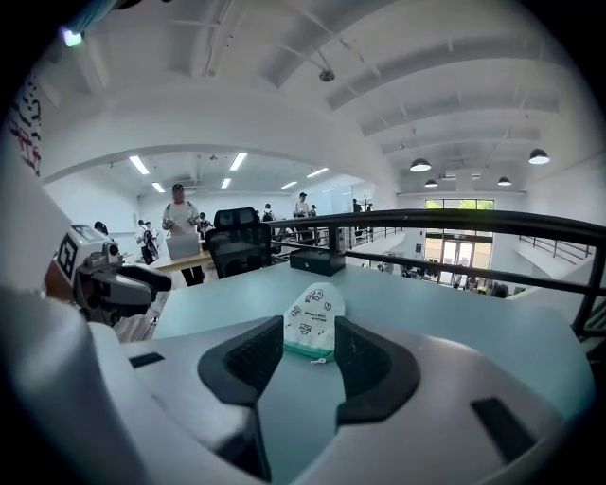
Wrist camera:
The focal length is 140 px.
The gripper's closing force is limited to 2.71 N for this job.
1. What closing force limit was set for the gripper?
2.71 N
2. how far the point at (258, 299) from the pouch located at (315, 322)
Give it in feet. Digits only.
0.8
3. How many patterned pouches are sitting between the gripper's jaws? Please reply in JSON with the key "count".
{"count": 1}
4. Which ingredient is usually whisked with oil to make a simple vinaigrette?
Vinegar
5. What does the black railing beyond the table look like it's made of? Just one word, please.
Metal
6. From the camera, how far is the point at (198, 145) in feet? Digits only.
4.7
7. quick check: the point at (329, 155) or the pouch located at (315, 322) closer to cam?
pouch located at (315, 322)
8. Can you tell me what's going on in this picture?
A robot gripper is reaching toward a small white and green item on a pale teal table, with people standing around in a bright, high-ceilinged room behind it.
